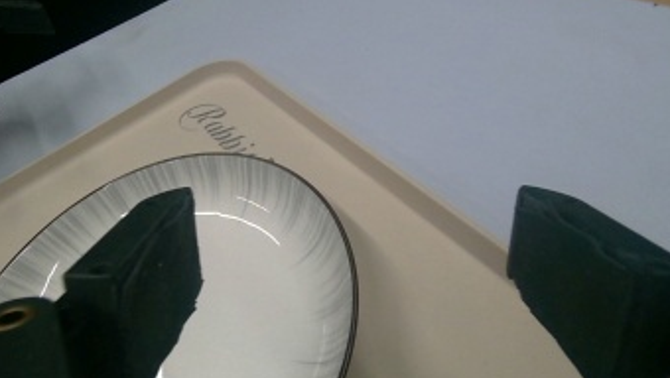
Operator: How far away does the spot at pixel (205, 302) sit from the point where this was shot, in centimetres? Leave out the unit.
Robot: 21.0
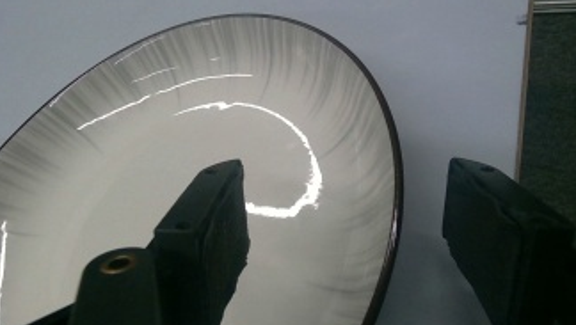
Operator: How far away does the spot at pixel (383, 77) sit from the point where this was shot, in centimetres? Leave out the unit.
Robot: 16.5
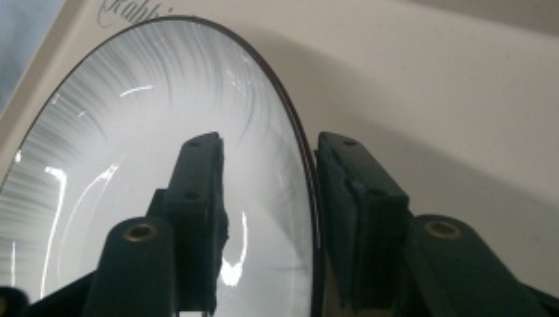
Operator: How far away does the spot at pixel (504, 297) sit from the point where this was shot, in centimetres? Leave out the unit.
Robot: 5.9
